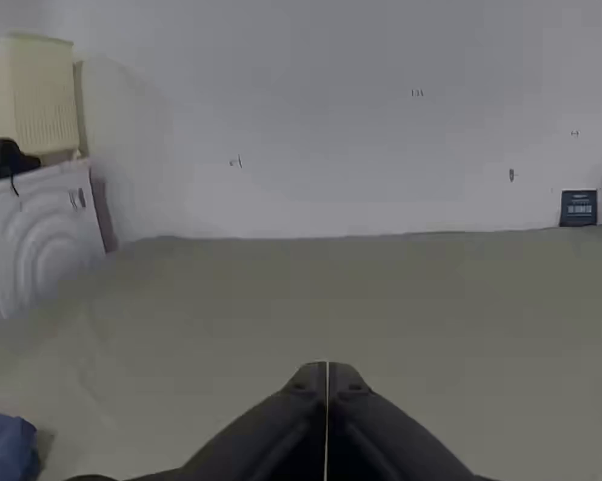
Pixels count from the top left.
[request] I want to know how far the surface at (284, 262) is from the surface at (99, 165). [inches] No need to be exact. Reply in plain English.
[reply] ~38 inches
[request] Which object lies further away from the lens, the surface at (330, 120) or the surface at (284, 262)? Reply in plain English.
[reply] The surface at (330, 120) is further away.
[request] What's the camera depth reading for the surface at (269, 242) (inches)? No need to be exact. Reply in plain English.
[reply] Maybe 45 inches.
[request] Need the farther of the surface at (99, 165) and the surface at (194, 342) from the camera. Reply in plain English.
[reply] The surface at (99, 165) is further away.
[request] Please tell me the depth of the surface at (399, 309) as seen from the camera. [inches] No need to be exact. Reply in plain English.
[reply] Roughly 26 inches from the viewpoint.
